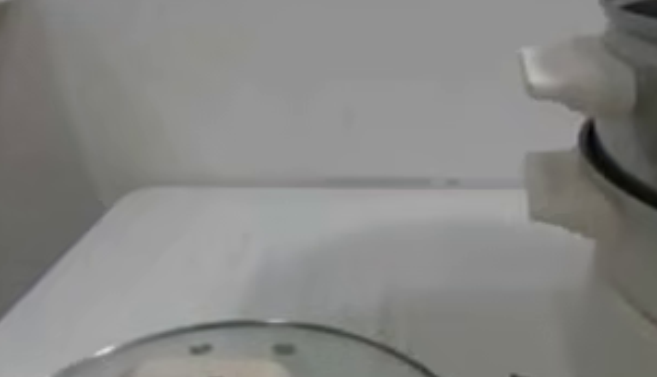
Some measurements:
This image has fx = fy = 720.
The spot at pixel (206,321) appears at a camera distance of 508 millimeters.
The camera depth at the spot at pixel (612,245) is 338 millimeters.
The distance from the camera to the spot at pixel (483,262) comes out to 567 millimeters.
